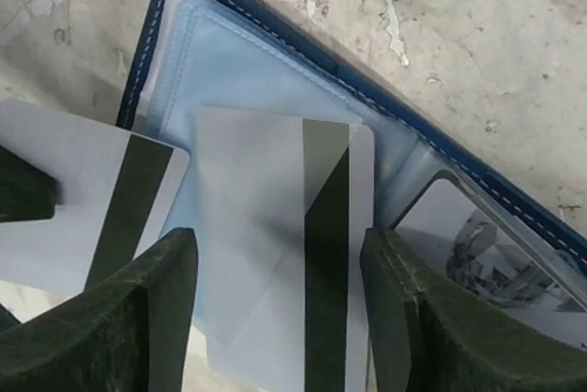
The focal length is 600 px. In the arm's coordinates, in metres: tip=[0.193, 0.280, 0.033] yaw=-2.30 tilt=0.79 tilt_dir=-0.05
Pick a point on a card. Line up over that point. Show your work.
Card: pixel (117, 169)
Where the gripper would land: (303, 226)
Error right in the image ≈ -0.060 m
Error up in the image ≈ 0.010 m
Image right, in the arm's axes = (cos(yaw), sin(yaw)) = (cos(-2.30), sin(-2.30)) = (-0.666, -0.746)
Image up, in the arm's axes = (-sin(yaw), cos(yaw)) = (0.746, -0.666)
Move = error right * image right + error up * image up = -0.060 * (-0.666, -0.746) + 0.010 * (0.746, -0.666) = (0.047, 0.038) m
New position = tip + move = (0.193, 0.280) + (0.047, 0.038) = (0.240, 0.318) m
Length of the move = sqrt(0.047^2 + 0.038^2) = 0.060 m
Lined up before the move (within 0.02 m)? 0.060 >= 0.02, so no
